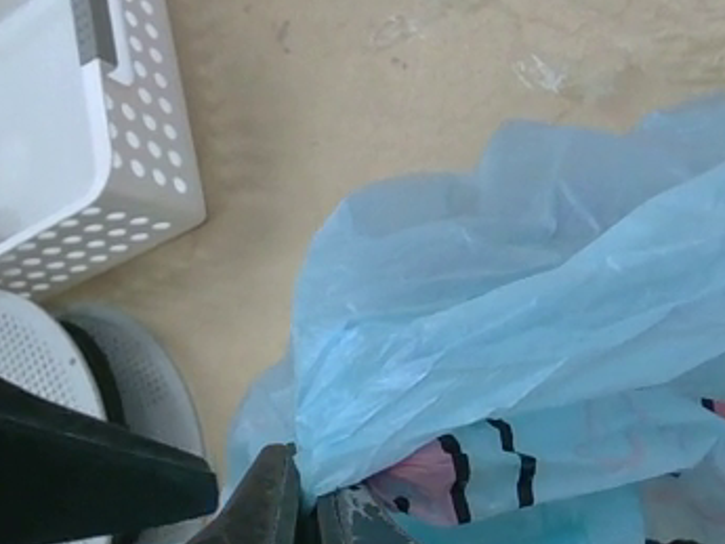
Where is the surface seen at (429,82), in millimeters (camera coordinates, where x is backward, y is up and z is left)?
(-411, 83, -29)

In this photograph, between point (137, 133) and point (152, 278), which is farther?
point (152, 278)

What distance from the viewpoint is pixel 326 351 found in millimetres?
132

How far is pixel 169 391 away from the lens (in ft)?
1.497

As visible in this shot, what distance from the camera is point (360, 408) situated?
4.99 inches

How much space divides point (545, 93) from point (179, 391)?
0.738 ft

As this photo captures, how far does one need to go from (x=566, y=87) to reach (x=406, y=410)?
10.96 inches

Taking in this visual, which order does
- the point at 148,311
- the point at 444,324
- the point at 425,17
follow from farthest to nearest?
the point at 148,311
the point at 425,17
the point at 444,324

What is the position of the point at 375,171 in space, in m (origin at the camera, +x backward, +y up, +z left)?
(-0.418, 0.045, -0.005)

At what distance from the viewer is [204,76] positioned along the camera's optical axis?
18.85 inches

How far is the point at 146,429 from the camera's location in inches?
18.05

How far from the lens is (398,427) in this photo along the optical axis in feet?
0.416

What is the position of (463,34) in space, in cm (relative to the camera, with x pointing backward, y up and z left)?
(-40.6, 10.3, -4.4)

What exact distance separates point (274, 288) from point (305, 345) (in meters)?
0.305

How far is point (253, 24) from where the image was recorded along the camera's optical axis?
46.7cm

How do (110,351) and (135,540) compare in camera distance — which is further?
(110,351)

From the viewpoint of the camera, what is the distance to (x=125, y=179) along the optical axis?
40.5 cm

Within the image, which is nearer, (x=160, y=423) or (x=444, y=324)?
(x=444, y=324)

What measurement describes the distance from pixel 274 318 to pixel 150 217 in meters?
0.077

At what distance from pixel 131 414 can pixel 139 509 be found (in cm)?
29.4

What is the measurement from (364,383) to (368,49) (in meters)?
0.324

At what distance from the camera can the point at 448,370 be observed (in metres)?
0.131

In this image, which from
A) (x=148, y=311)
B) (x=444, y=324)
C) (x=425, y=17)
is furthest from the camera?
(x=148, y=311)
